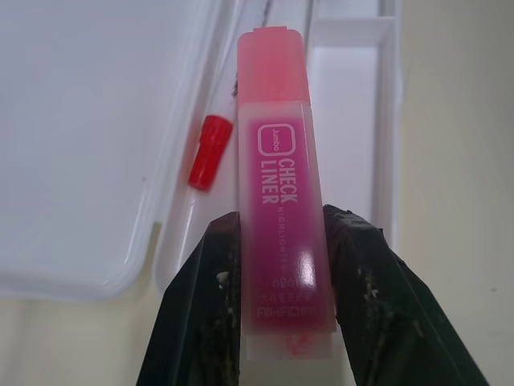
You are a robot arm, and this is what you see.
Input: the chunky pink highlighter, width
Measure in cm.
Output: 2.3cm
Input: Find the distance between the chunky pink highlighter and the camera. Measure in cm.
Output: 8.9cm
